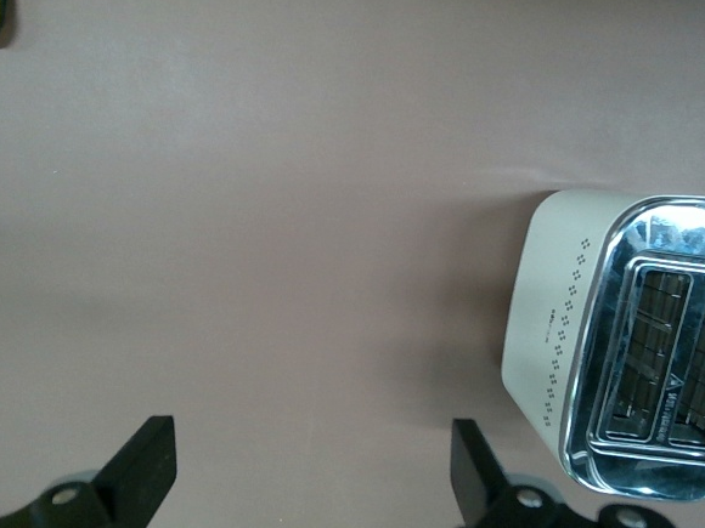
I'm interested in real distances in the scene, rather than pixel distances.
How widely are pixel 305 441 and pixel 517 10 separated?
534mm

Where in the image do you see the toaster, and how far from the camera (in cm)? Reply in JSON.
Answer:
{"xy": [631, 341], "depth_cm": 38.6}

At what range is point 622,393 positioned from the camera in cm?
38.6

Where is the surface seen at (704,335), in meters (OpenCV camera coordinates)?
(0.273, 0.056, 0.364)

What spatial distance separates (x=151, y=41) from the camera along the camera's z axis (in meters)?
0.483

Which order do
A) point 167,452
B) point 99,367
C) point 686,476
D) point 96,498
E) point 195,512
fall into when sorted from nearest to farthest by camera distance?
point 96,498
point 167,452
point 686,476
point 99,367
point 195,512

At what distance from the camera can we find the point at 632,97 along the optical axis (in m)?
0.498

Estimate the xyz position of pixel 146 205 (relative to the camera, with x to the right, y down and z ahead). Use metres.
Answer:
(-0.227, -0.064, 0.514)

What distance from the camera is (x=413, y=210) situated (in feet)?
1.697

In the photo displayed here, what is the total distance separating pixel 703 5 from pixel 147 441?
2.073 ft

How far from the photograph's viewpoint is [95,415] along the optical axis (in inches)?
22.00

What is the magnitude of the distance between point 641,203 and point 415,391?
31.7cm

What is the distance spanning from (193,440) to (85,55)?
449 mm

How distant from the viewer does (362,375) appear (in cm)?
55.2

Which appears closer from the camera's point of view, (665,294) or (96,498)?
(96,498)

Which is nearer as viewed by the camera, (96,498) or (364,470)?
(96,498)

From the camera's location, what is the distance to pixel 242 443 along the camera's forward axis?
56.7 cm

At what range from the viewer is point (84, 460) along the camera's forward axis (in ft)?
1.869
